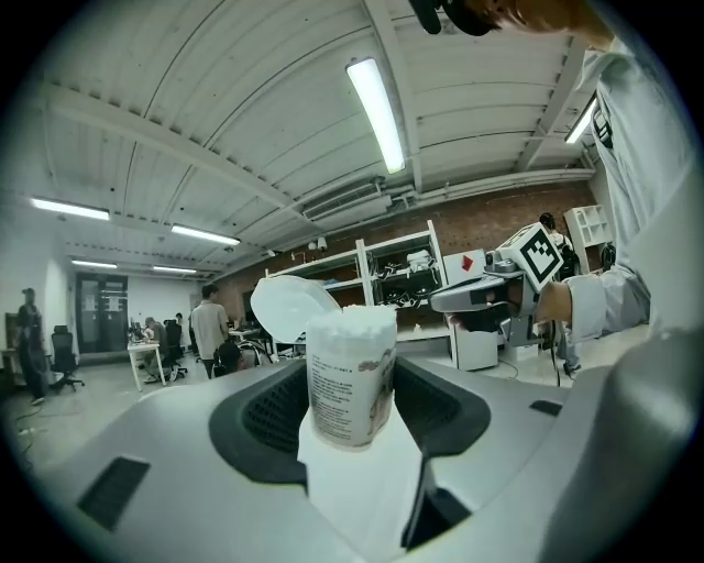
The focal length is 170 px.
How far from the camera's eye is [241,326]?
4.528 metres

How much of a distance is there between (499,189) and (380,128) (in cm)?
287.0

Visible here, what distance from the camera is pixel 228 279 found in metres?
5.460

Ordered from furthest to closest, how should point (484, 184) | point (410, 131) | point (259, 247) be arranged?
point (259, 247), point (484, 184), point (410, 131)

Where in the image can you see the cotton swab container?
(352, 379)

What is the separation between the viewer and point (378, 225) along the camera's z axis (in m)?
3.417

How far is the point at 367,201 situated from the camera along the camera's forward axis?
9.180 ft

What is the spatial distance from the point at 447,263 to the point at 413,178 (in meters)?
1.745

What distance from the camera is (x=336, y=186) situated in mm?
2751

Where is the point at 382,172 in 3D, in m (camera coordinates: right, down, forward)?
(0.483, -1.760, 2.513)

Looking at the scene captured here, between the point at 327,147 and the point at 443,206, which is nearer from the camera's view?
the point at 327,147

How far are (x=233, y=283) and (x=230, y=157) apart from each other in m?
4.901

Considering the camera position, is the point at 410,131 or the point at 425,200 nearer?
the point at 410,131

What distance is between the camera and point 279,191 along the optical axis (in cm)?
254.9

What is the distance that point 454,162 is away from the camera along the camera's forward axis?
2353 millimetres

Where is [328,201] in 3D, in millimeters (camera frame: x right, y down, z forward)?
(-434, -1331, 2782)

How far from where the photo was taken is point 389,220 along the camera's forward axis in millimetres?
3340

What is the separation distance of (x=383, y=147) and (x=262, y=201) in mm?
2341
